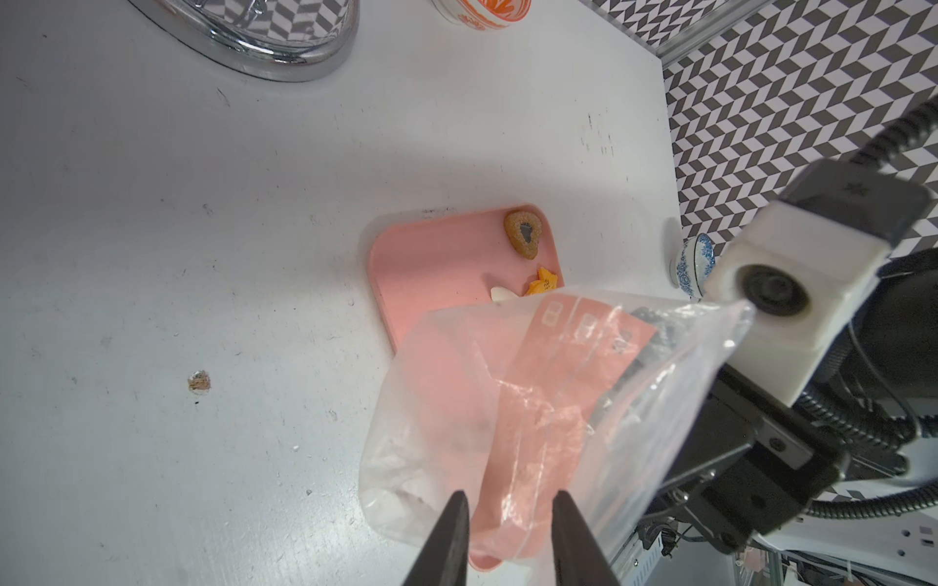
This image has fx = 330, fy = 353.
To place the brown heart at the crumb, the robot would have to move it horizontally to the left in the image.
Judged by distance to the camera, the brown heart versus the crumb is farther.
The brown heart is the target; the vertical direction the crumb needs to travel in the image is up.
